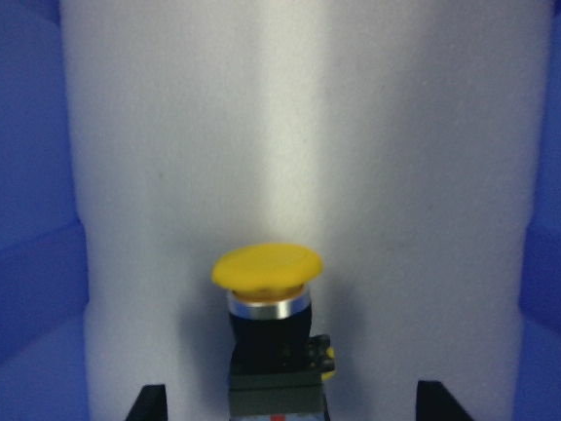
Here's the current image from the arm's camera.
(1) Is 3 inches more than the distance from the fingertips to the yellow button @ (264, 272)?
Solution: yes
